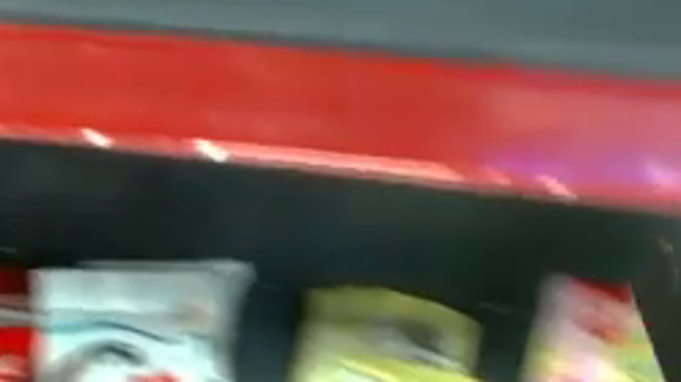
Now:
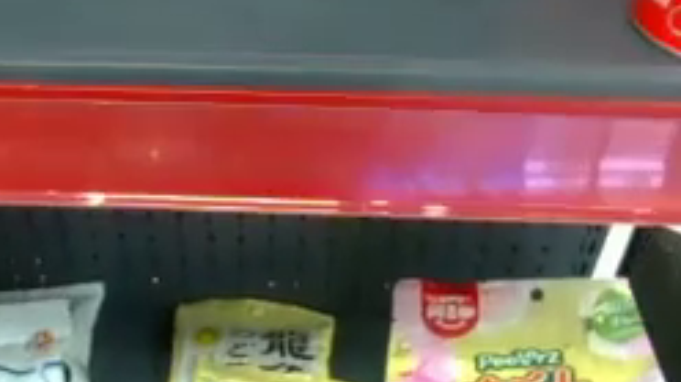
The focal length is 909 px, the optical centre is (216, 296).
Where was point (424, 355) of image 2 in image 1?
[571, 356]
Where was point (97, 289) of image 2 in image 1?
[244, 266]
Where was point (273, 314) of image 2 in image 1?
[405, 306]
